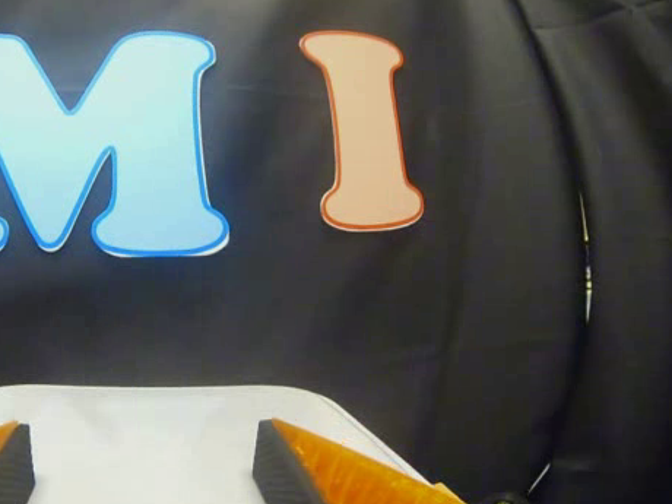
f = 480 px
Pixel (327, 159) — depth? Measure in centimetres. ~55.2 centimetres
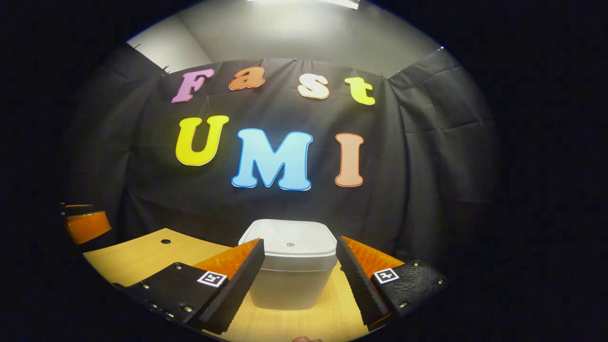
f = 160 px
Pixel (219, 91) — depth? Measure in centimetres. ~63.4 centimetres
